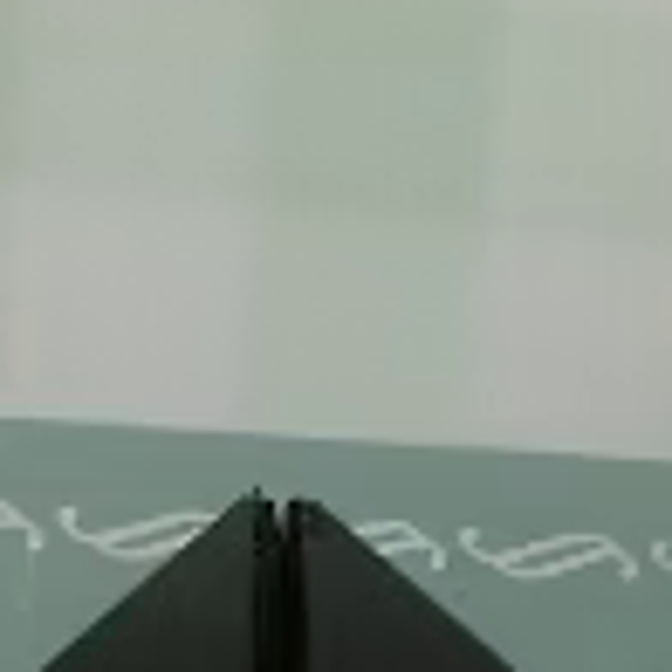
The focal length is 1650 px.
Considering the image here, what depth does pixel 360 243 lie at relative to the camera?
275mm

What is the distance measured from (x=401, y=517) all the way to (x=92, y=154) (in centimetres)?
8.1

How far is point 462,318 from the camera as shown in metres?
0.28

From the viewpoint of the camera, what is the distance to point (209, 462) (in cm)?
27.7

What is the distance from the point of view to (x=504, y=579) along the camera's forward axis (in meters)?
0.29

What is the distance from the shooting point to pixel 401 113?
273 millimetres

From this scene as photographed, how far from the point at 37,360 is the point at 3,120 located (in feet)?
0.13

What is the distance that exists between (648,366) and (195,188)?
8.4 centimetres

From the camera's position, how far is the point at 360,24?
0.27m

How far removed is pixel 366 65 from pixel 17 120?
0.06 metres

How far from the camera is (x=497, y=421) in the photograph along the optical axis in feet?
0.93

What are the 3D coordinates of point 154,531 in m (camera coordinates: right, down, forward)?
(-0.031, 0.033, 0.277)

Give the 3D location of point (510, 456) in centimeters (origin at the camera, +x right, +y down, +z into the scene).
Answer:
(3.0, 2.1, 28.5)

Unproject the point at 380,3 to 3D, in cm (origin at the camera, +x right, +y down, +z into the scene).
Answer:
(0.7, -5.5, 27.0)

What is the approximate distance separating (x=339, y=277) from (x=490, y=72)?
43mm

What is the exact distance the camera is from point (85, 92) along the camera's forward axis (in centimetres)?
26.5

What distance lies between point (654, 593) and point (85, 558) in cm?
10.0

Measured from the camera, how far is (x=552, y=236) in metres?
0.28
